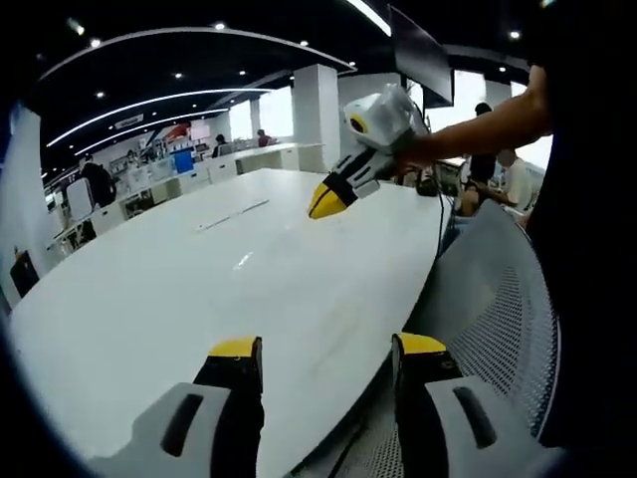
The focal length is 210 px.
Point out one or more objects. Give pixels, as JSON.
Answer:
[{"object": "grey mesh-backed chair", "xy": [498, 299]}, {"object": "bare forearm", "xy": [478, 119]}]

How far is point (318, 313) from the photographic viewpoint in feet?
0.968

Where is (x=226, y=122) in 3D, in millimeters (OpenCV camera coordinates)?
(-3339, -3995, 5868)

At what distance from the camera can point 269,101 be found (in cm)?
523.1

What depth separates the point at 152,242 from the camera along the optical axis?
0.507m

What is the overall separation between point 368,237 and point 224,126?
24.642ft

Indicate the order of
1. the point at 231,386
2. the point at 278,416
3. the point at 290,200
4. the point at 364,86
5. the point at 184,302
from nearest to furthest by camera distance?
the point at 231,386, the point at 278,416, the point at 184,302, the point at 290,200, the point at 364,86

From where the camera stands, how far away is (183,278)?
36.3 centimetres

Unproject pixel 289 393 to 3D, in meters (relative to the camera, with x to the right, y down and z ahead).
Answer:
(-0.038, 0.171, 0.186)

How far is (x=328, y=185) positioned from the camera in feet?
0.921

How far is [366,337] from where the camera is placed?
0.253 metres

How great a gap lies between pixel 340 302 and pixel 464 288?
18.5cm

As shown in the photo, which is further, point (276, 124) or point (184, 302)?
point (276, 124)

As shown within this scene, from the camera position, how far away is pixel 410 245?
44.7cm

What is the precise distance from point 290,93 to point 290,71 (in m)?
0.843

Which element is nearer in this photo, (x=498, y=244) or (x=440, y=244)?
(x=498, y=244)

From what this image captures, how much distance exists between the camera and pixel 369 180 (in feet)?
0.821

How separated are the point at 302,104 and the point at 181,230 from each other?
15.193 ft
